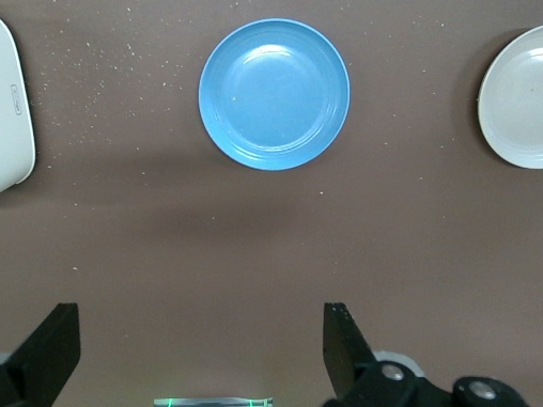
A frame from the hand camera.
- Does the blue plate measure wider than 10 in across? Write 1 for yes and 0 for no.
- 0
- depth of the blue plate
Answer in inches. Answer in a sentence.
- The camera sees the blue plate at a depth of 22.0 in.
